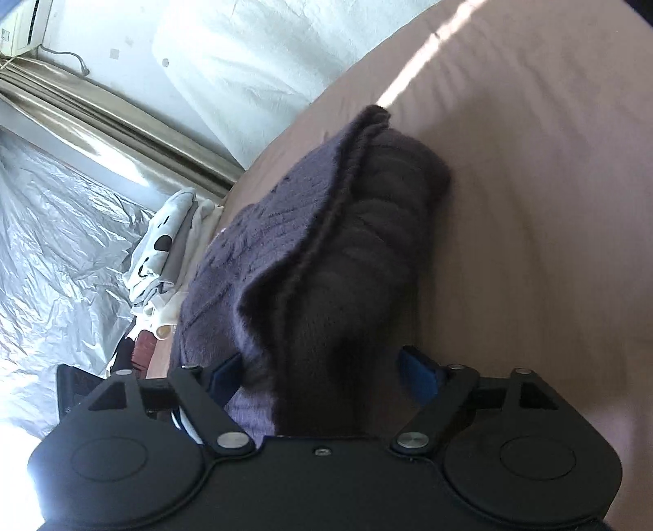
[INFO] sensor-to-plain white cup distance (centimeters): Not in the image.
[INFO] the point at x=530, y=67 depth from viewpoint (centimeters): 16.1
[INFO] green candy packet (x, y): No green candy packet visible.
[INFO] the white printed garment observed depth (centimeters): 59.0
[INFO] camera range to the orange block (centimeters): Not in this picture.
